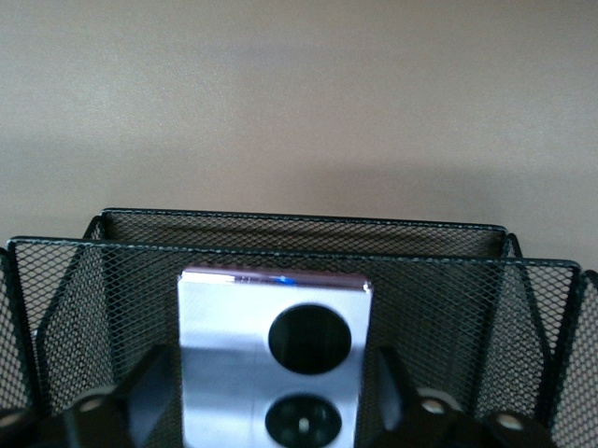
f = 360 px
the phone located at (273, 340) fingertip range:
2.6 cm
